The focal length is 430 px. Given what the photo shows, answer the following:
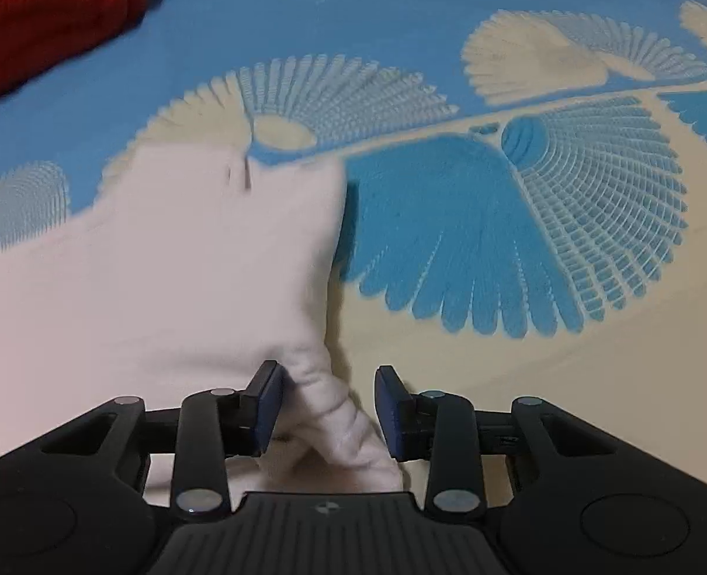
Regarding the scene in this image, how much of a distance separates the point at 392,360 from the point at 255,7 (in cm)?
49.5

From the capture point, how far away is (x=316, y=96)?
0.323 m

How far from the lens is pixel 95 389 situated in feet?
0.607

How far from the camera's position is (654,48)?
31.0 cm

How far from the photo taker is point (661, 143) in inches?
9.61

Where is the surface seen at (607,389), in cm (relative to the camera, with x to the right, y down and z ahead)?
(11.6, 4.7, 17.2)

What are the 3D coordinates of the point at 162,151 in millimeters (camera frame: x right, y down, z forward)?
(-144, -102, 297)

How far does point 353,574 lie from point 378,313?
0.557 feet

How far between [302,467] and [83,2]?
2.267ft

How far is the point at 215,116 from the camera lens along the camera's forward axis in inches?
13.12

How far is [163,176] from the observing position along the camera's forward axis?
0.926ft

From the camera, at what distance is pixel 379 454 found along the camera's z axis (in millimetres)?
151

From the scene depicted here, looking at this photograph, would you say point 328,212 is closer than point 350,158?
Yes

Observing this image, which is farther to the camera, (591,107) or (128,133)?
(128,133)

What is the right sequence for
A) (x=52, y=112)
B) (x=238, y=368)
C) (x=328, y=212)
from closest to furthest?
(x=238, y=368)
(x=328, y=212)
(x=52, y=112)

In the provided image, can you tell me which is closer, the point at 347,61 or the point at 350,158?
the point at 350,158

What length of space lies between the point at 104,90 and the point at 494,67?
42.9 cm

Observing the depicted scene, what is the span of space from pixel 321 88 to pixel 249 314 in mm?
232

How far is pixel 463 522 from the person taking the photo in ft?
0.182

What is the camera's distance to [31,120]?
1.419 feet

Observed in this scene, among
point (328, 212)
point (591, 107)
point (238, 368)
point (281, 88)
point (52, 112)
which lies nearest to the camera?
point (238, 368)

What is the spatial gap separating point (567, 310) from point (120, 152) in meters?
0.362

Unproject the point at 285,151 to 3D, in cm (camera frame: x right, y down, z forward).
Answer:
(-4.7, -9.4, 29.1)
